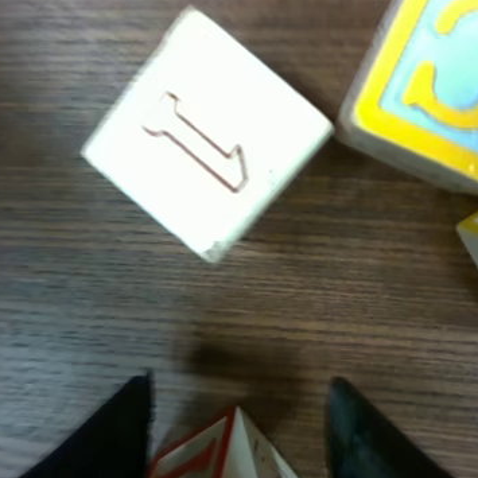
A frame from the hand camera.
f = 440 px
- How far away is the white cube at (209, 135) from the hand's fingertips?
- Estimated at 5.7 cm.
